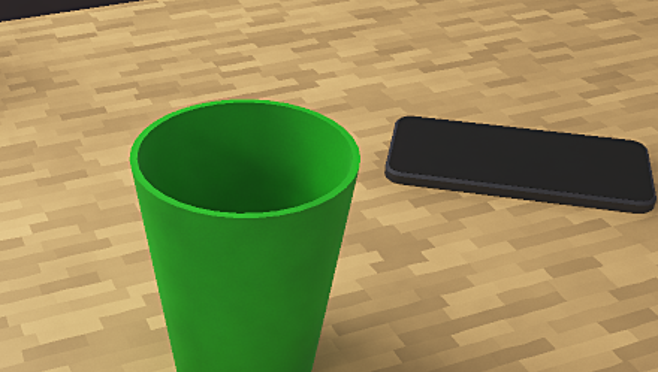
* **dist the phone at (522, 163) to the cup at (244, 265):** 26.9cm.
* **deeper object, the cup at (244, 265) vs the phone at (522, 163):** The phone.
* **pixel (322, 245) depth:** 38.2cm.
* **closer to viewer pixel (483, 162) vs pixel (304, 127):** Pixel (304, 127).
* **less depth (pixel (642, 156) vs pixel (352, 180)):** Pixel (352, 180).
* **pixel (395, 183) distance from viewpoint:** 58.3cm.
